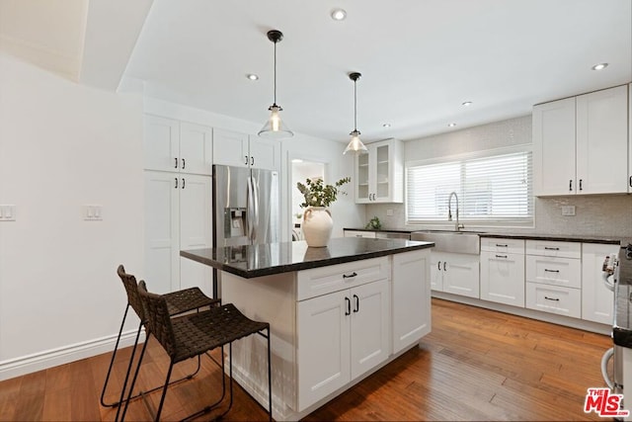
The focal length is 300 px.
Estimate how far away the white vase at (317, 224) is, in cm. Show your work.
Endpoints: (317, 206), (317, 247)
True size: about 31.6 cm
Size in the image = 247 - 206 = 41 px
Distance from the camera = focal length * true size / size in the image = 300 * 31.6 / 41 = 231.2 cm
